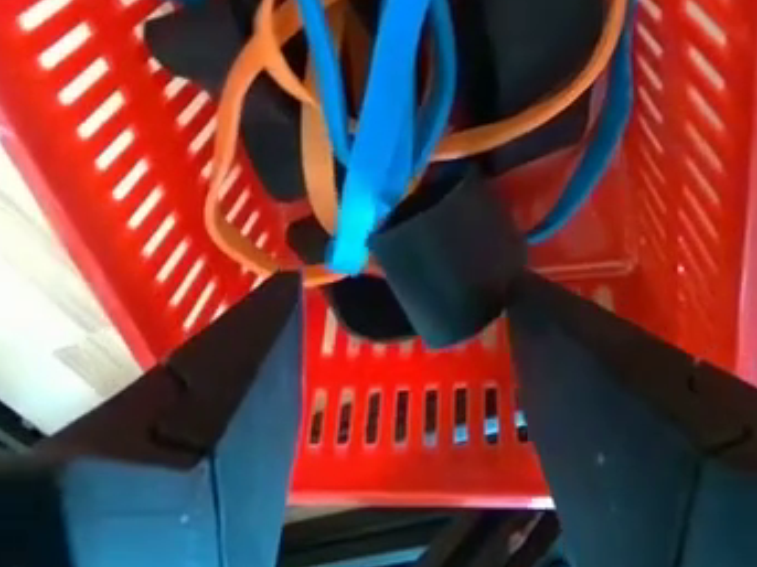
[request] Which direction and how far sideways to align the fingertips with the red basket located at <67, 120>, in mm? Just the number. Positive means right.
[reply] -59
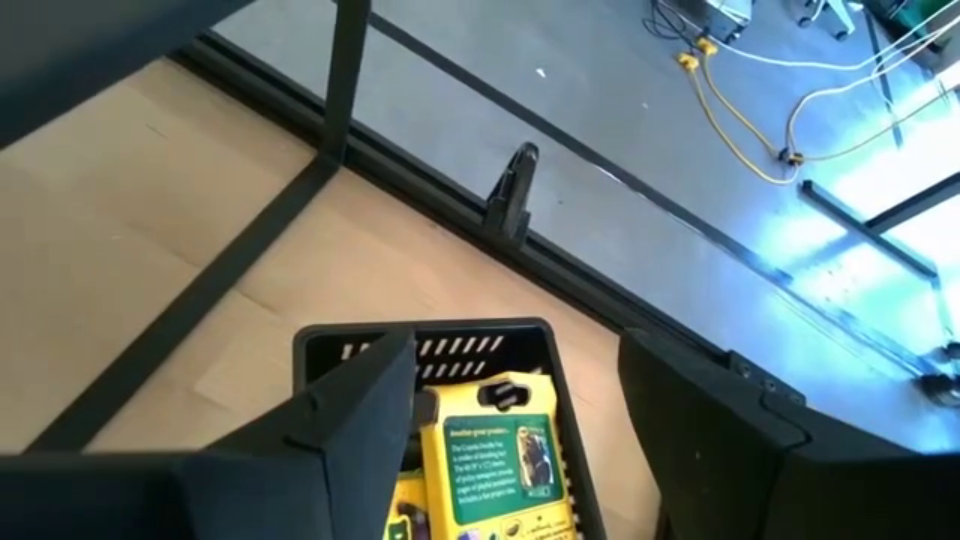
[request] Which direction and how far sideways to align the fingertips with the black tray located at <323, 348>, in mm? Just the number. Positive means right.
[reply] -71
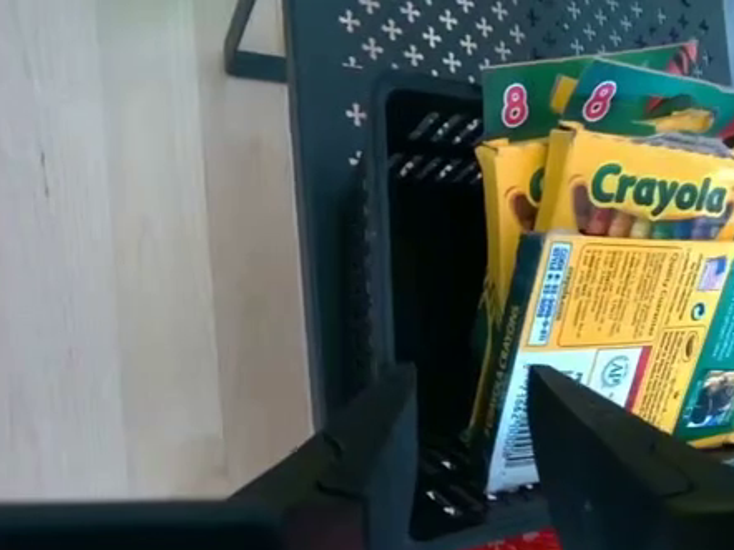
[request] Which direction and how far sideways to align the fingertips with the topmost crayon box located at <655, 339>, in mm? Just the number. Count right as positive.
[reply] +51
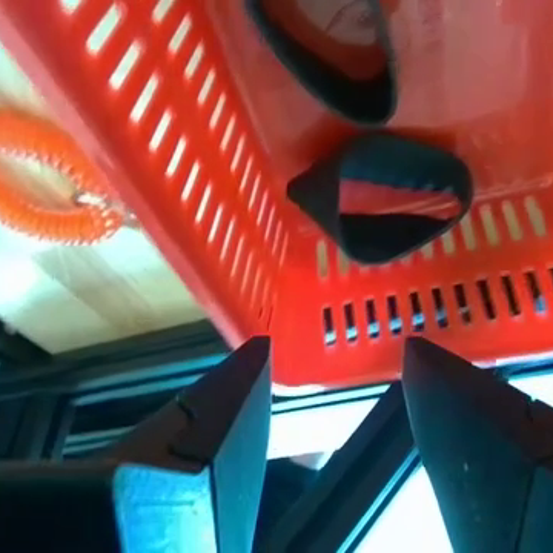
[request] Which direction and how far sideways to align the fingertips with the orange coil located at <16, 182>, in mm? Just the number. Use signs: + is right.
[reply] -103
